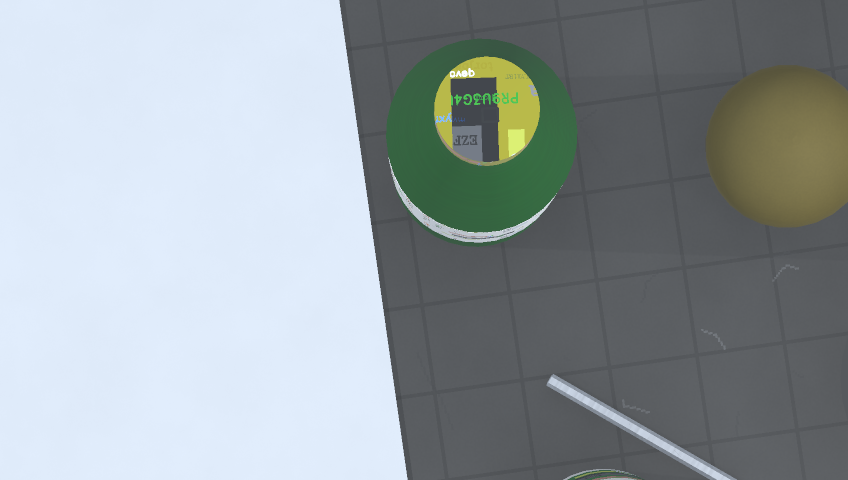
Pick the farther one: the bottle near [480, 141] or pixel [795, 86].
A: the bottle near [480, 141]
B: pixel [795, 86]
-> B
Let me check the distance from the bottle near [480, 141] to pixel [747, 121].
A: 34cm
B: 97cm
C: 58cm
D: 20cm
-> D
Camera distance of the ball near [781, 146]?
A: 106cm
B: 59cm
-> A
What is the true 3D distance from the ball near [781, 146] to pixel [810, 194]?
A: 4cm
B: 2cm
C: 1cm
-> B
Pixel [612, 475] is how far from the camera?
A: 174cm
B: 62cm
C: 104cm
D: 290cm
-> C
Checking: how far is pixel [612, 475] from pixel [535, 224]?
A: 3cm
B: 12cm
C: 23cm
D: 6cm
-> B
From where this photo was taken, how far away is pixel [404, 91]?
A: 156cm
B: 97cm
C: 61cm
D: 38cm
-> B
